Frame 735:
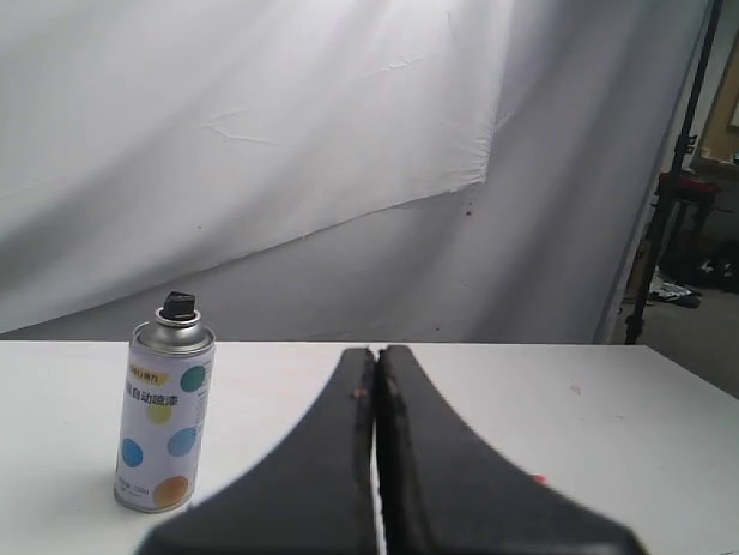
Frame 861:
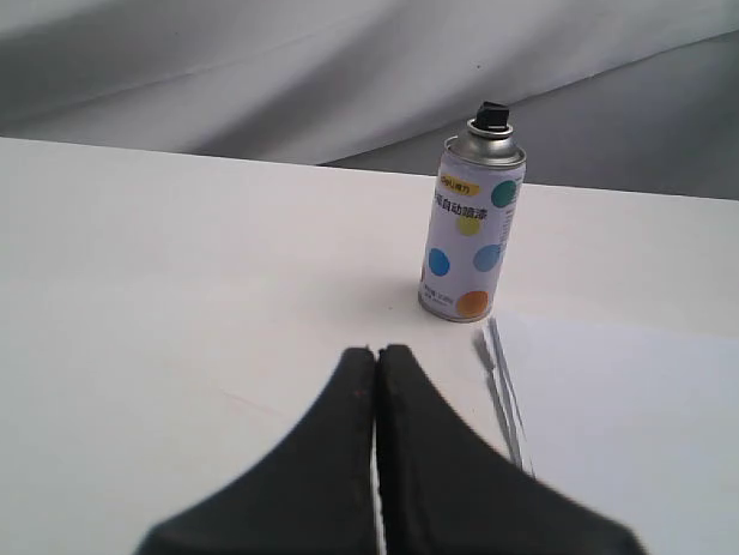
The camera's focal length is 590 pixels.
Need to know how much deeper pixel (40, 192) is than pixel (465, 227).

approximately 17.0 centimeters

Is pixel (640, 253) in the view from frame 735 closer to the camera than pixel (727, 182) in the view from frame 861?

nope

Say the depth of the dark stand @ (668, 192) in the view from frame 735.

approximately 129.6 centimeters

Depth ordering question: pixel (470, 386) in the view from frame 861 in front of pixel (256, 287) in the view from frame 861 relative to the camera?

yep

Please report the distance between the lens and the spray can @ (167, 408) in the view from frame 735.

approximately 42.6 centimeters

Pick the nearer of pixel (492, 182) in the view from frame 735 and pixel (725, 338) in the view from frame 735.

pixel (492, 182) in the view from frame 735

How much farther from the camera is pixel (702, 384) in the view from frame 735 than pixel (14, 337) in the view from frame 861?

50.3 centimeters

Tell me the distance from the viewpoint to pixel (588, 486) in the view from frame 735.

approximately 58.9 centimeters

